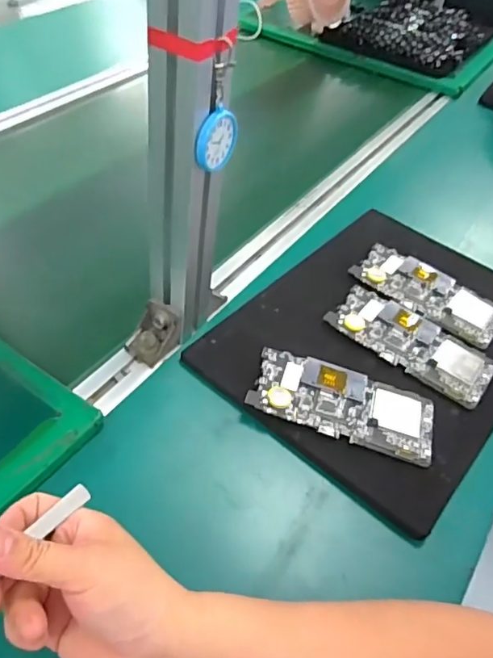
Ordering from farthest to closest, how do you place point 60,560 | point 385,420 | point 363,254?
1. point 363,254
2. point 385,420
3. point 60,560

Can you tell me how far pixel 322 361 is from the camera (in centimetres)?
47.9

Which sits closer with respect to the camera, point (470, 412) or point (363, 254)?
point (470, 412)

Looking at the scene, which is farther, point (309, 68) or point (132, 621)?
point (309, 68)

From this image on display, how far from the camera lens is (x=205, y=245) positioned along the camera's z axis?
1.447 feet

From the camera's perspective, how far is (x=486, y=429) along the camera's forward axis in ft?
1.545

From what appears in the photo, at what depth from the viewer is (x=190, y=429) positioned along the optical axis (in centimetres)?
43.7

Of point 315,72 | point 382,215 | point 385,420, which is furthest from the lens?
point 315,72

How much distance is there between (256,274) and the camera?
57.9cm

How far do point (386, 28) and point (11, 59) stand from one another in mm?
1747

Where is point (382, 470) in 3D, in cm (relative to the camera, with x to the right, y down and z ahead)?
(10.8, 11.5, 42.3)

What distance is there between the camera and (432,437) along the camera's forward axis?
0.448 metres

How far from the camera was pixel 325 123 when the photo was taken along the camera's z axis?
105.2 centimetres

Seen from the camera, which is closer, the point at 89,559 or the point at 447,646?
the point at 89,559

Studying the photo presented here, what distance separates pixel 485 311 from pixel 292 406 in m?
0.259

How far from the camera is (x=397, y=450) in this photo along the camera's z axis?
43.1 cm

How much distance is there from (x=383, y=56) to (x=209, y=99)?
764mm

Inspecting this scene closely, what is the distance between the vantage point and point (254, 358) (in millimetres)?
477

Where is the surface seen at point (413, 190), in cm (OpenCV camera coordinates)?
(22.1, -18.3, 73.6)

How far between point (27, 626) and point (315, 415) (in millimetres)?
271

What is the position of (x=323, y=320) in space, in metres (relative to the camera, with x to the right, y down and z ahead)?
(0.074, -0.006, 0.524)

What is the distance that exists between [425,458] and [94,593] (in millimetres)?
288

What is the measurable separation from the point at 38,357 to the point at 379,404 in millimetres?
529
